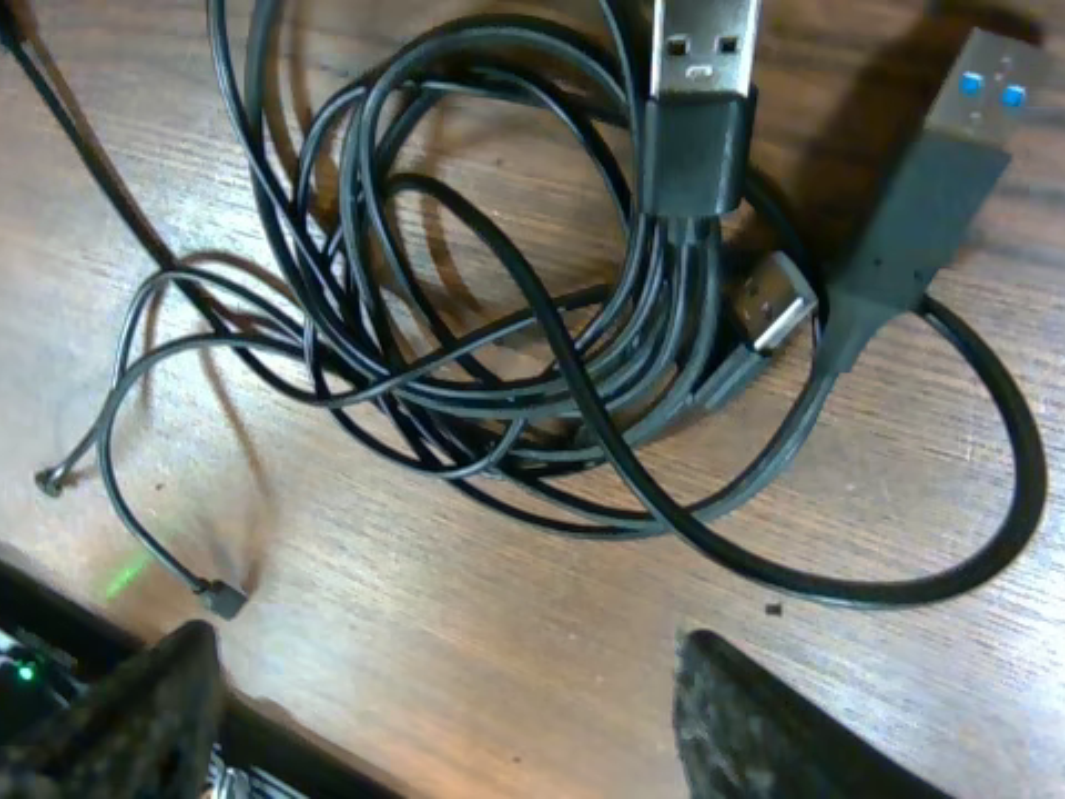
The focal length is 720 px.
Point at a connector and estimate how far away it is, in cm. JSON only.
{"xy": [700, 107], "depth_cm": 9.8}
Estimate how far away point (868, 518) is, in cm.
14.8
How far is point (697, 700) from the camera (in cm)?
8.8
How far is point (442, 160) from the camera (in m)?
0.149
